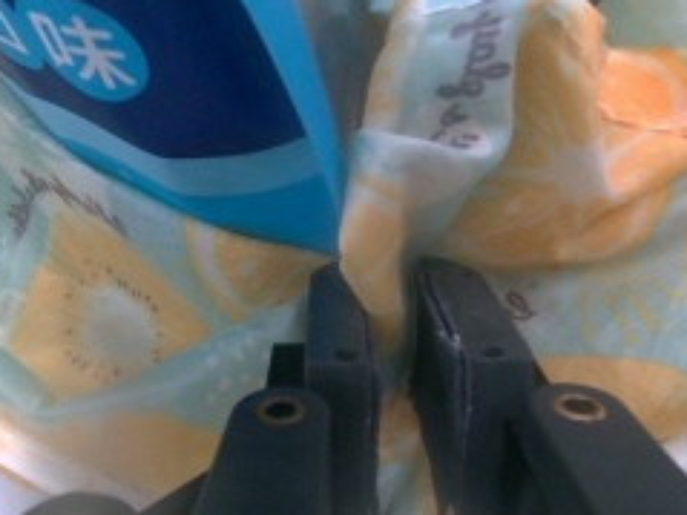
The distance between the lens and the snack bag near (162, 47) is 3.8 in.
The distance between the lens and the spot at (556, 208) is 4.3 in.
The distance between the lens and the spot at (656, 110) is 5.0 in.
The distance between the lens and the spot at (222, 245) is 4.4 in.
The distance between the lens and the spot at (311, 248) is 4.4 in.
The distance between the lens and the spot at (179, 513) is 2.5 in.
